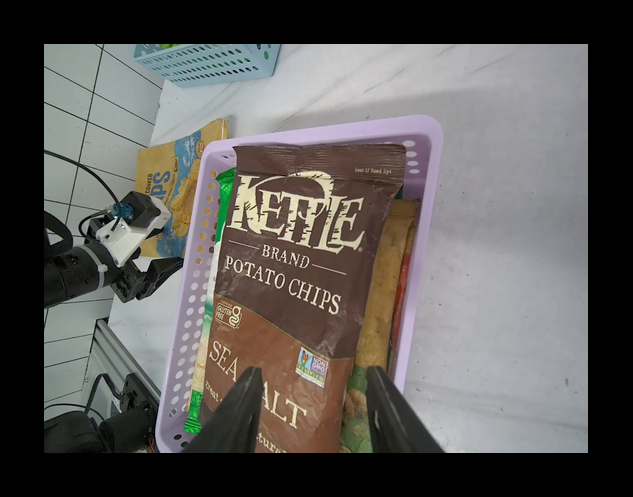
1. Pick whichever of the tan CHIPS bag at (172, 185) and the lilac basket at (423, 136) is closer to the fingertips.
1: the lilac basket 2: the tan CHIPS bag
1: the lilac basket
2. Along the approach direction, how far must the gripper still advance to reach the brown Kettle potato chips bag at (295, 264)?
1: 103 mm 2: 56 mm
1: 103 mm
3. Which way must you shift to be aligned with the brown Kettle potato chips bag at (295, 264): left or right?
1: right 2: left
2: left
